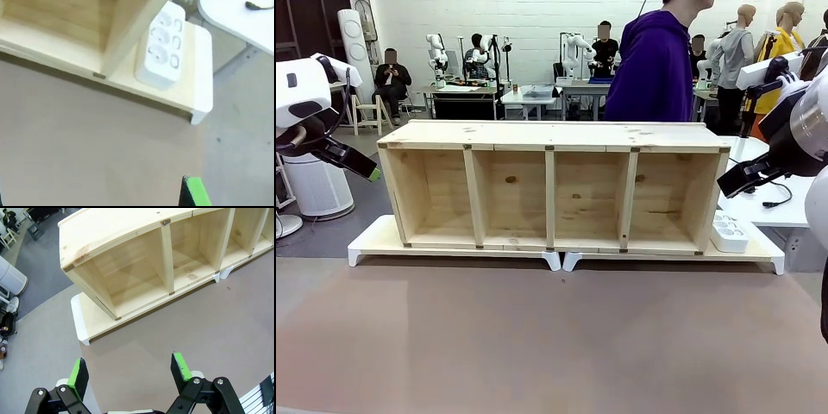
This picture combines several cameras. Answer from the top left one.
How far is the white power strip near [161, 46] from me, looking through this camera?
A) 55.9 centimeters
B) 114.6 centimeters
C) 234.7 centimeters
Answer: A
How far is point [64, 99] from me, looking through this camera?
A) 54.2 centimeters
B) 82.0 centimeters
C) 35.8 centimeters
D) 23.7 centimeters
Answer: A
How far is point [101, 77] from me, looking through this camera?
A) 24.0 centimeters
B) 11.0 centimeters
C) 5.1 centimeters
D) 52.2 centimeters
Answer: D
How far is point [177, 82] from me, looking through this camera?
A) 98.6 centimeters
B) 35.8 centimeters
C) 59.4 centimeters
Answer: C
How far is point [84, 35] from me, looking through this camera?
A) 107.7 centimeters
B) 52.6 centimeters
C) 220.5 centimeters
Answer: B
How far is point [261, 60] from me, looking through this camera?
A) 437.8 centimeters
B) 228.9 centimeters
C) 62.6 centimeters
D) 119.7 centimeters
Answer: B
